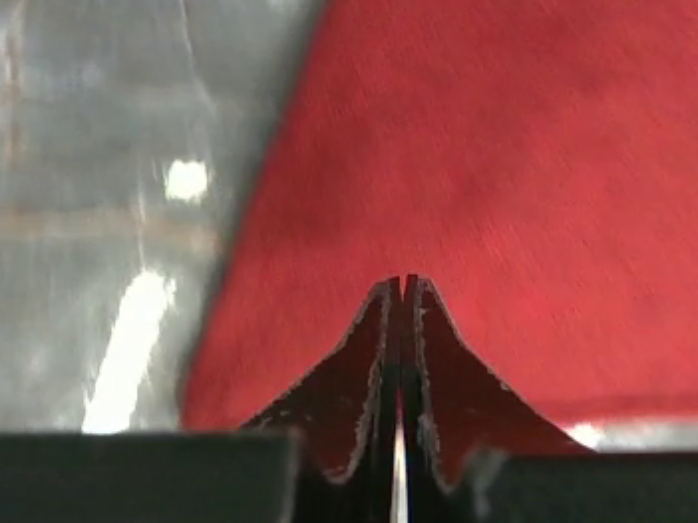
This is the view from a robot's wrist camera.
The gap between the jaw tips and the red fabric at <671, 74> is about 75 millimetres.
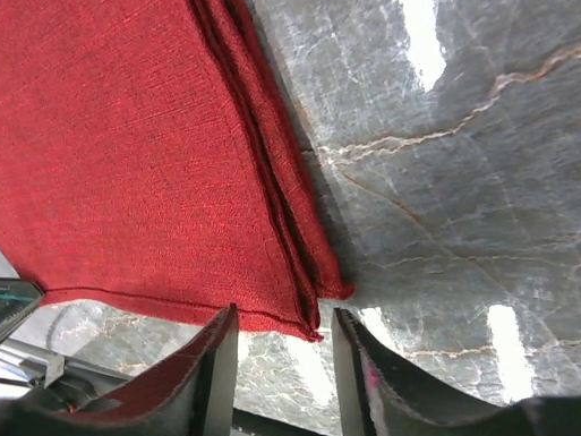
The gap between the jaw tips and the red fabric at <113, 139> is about 95 millimetres.
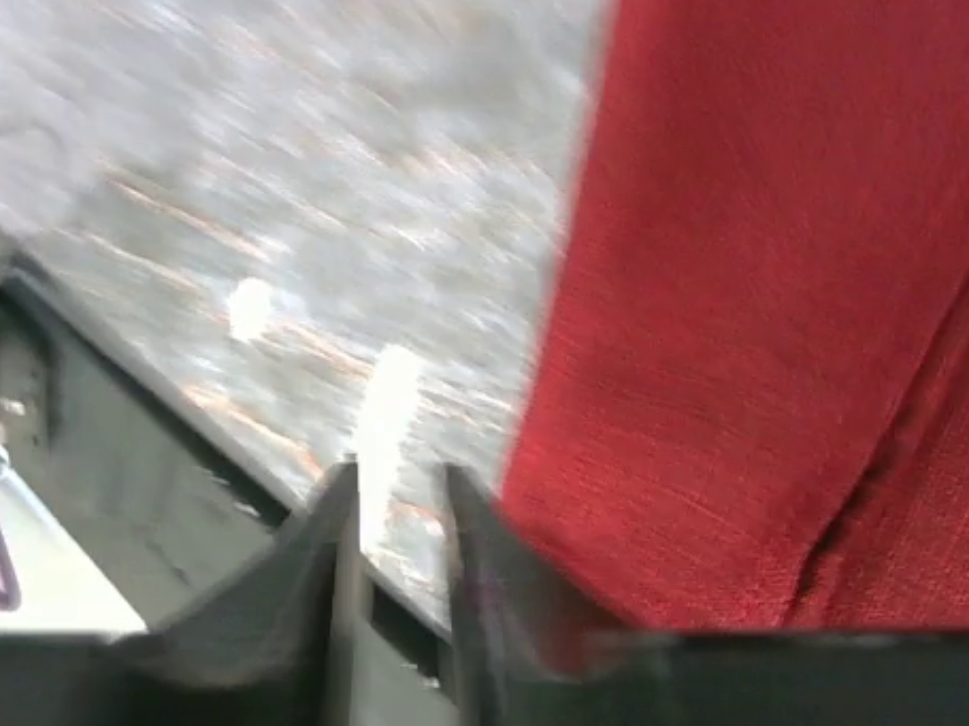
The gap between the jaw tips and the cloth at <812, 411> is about 73 millimetres.
